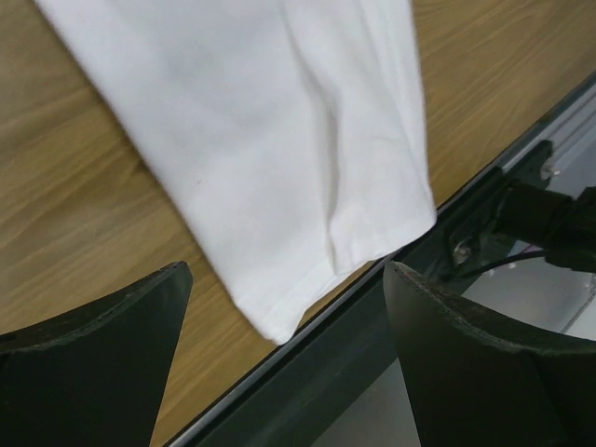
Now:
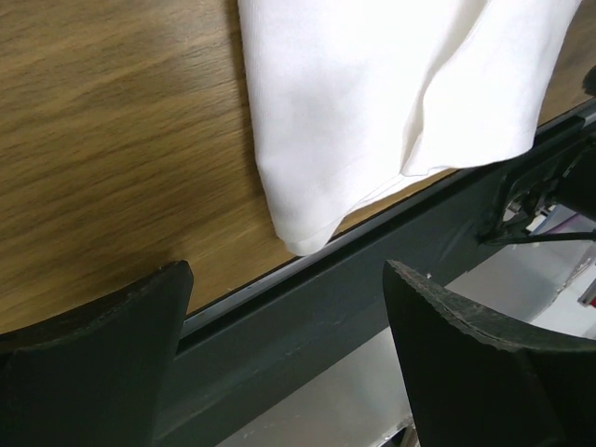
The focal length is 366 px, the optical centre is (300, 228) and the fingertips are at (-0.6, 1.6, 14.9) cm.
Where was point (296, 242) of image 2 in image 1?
[274, 338]
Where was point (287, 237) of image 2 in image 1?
[266, 337]
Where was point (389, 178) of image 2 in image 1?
[328, 279]
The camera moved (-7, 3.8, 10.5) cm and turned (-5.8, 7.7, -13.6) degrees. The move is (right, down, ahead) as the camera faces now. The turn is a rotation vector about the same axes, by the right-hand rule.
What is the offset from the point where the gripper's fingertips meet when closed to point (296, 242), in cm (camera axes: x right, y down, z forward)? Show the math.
In image 1: (274, 338)
Lens distortion: small
Without the rotation = (274, 338) rotated by (5.8, -7.7, 13.6) degrees = (204, 286)
Disparity in x = 204 - 296 = -92 px
Pixels from centre = 204 - 300 = -96 px
Depth = (focal length * move right - pixels from centre * move ahead) / disparity = (366 * (-7) - (-96) * 10.5) / (-92) = (-2562 - (-1008)) / (-92) = -1554 / (-92) = 16.9 cm
Right of the camera = (x - centre x) * depth / focal length = (296 - 300) * 16.9 / 366 = -0.2 cm
Down from the camera = (y - centre y) * depth / focal length = (242 - 228) * 16.9 / 366 = 0.6 cm
Offset = (right, down, depth) - fingertips = (-0.2, 0.6, 16.9) - (-0.6, 1.6, 14.9) = (0.4, -1.0, 2.0) cm
Is that point where the fingertips would close? no
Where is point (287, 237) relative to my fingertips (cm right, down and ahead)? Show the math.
In image 1: (266, 337)
Lens distortion: small
Without the rotation = (266, 337) rotated by (5.8, -7.7, 13.6) degrees = (197, 283)
Disparity in x = 197 - 287 = -90 px
Pixels from centre = 197 - 300 = -103 px
Depth = (focal length * move right - pixels from centre * move ahead) / disparity = (366 * (-7) - (-103) * 10.5) / (-90) = (-2562 - (-1081.5)) / (-90) = -1480.5 / (-90) = 16.4 cm
Right of the camera = (x - centre x) * depth / focal length = (287 - 300) * 16.4 / 366 = -0.6 cm
Down from the camera = (y - centre y) * depth / focal length = (237 - 228) * 16.4 / 366 = 0.4 cm
Offset = (right, down, depth) - fingertips = (-0.6, 0.4, 16.4) - (-0.6, 1.6, 14.9) = (0.0, -1.2, 1.5) cm
Is that point where the fingertips would close? no
